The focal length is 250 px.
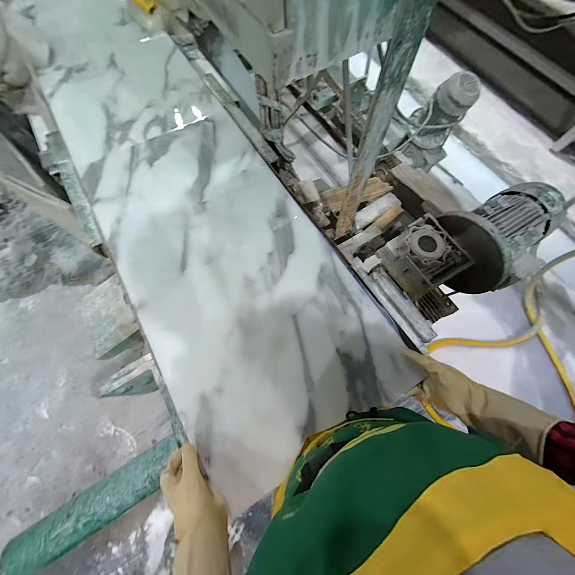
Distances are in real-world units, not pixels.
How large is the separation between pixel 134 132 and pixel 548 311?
1963 mm

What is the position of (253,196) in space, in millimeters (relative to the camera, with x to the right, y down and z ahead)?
(-89, -236, 650)

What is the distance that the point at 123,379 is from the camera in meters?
0.544

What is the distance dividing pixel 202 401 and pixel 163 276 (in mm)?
286

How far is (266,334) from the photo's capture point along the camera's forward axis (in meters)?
0.526

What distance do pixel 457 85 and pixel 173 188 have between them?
3.612 feet

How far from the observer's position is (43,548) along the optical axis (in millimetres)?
494

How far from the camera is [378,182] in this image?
86.1 centimetres

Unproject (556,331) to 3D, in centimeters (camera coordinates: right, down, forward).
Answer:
(136.7, 22.2, 126.9)

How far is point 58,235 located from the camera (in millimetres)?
1439

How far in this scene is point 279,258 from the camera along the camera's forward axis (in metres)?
0.590

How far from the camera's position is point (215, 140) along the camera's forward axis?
722 mm

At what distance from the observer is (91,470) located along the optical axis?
3.562 feet

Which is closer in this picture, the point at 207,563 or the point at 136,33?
the point at 207,563

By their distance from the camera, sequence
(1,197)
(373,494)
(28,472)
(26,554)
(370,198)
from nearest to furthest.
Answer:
(373,494)
(26,554)
(370,198)
(28,472)
(1,197)

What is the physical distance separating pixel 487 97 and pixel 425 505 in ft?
7.317

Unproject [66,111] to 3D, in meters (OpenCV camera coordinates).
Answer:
(-0.669, -0.533, 0.757)

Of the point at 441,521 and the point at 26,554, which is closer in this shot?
the point at 441,521

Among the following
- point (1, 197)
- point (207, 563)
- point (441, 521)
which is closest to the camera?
point (441, 521)

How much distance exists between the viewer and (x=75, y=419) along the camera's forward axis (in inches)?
44.58

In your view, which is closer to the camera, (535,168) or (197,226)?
(197,226)

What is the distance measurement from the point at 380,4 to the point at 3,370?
1.858 m

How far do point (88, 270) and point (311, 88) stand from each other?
169.7cm
